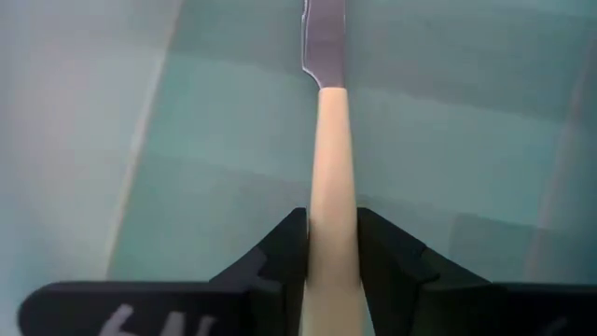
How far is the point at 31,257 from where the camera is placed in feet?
0.424

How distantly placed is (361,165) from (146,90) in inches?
3.80

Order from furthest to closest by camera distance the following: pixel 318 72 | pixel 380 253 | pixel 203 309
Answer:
pixel 318 72, pixel 380 253, pixel 203 309

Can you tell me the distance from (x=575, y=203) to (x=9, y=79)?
0.809ft

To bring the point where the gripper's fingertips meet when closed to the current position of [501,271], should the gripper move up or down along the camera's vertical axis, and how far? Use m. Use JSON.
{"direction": "down", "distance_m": 0.023}

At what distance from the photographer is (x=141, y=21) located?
0.420ft

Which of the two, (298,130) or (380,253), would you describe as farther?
(298,130)

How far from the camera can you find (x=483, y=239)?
0.402ft

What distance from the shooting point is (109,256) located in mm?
129

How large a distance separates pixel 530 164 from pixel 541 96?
0.029 m

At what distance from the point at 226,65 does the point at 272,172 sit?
4.9 centimetres

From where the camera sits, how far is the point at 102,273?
129 millimetres

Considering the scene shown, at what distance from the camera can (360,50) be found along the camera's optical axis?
0.124 m

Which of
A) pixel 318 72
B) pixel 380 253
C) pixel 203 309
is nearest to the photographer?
pixel 203 309

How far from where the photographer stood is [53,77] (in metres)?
0.131

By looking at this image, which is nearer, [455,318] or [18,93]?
[455,318]

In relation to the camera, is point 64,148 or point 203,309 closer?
point 203,309

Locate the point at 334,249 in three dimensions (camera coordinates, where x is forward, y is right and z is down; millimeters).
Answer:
(94, 10, 25)

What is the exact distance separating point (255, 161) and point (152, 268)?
0.063 metres

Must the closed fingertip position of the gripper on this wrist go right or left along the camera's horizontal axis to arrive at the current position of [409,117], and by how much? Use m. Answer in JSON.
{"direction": "right", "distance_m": 0.034}

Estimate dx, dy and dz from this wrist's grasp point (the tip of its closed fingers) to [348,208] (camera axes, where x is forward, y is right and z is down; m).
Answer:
(-0.009, 0.005, -0.006)

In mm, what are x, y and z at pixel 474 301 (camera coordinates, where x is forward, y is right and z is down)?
(43, 25, 19)

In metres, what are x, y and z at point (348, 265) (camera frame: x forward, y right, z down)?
(0.093, 0.014, 0.030)

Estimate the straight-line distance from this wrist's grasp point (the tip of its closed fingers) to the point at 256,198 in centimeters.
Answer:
3.4

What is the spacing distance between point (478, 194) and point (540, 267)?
1.53 inches

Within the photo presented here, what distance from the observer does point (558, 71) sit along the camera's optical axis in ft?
0.401

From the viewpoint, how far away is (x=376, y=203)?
123mm
